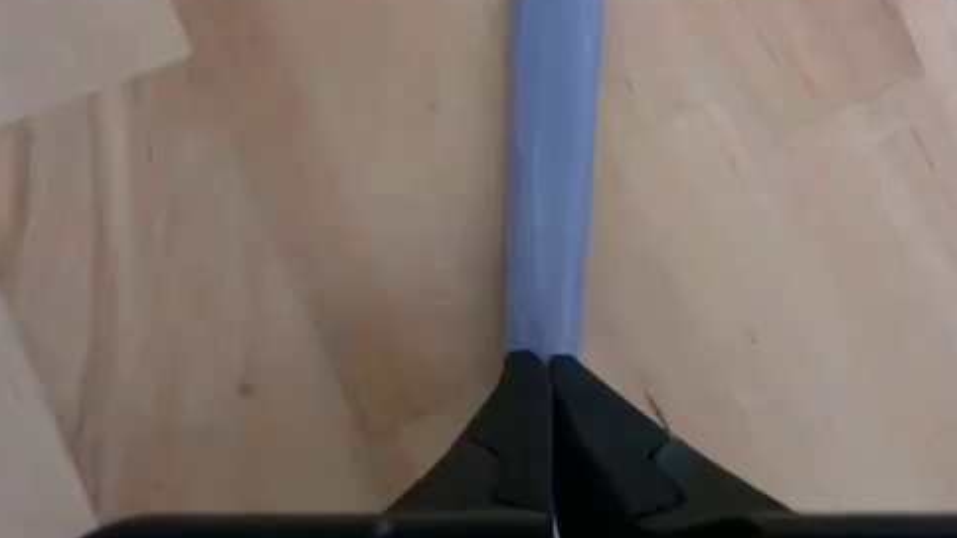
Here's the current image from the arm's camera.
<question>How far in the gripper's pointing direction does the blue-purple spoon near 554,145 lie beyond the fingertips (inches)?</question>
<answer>Roughly 0.6 in</answer>
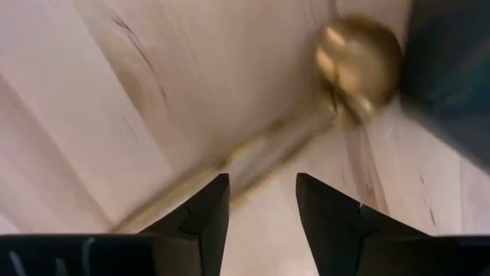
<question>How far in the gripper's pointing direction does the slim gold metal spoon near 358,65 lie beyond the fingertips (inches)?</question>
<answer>Roughly 0.5 in</answer>
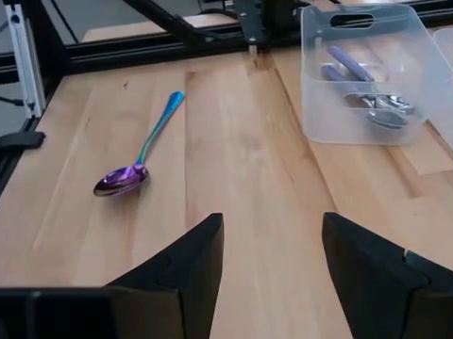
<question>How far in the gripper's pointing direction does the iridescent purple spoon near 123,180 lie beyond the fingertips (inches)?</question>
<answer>Roughly 7.1 in</answer>
